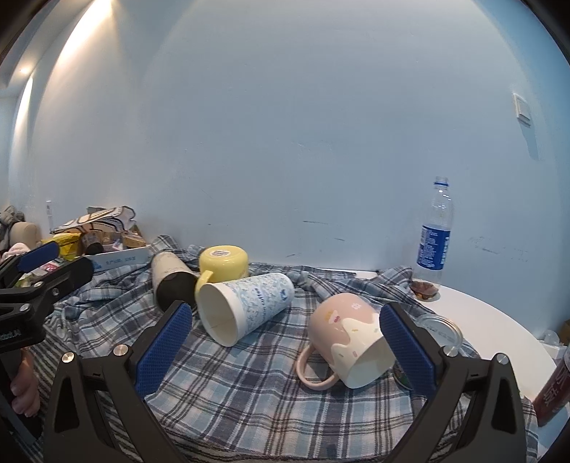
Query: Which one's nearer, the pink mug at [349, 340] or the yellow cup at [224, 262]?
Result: The pink mug
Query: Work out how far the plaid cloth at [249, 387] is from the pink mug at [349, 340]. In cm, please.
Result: Roughly 12.0 cm
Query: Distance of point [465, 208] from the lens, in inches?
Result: Roughly 17.0 in
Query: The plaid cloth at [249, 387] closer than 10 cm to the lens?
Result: No
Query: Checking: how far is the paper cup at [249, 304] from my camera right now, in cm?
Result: Roughly 26.2 cm
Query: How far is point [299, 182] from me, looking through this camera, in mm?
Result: Roughly 495 mm
